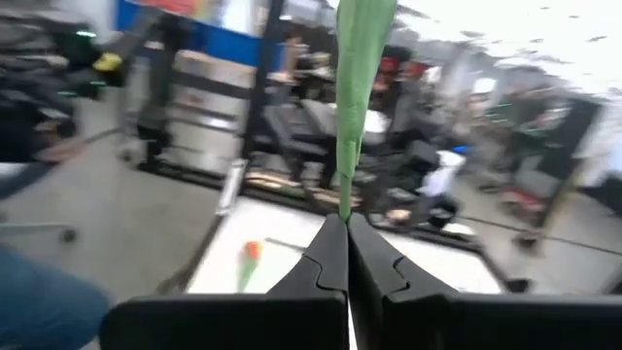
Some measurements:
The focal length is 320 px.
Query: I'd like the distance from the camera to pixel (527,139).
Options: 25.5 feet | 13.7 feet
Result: 13.7 feet
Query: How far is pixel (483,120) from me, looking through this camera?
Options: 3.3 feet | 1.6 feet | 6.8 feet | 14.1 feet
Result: 14.1 feet
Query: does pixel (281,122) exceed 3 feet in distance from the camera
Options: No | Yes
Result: Yes
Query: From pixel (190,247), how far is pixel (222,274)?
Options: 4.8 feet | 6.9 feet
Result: 4.8 feet
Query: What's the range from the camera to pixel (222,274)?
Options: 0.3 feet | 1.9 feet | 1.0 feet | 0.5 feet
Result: 1.9 feet
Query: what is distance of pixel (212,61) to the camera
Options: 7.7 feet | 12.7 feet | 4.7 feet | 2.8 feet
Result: 7.7 feet
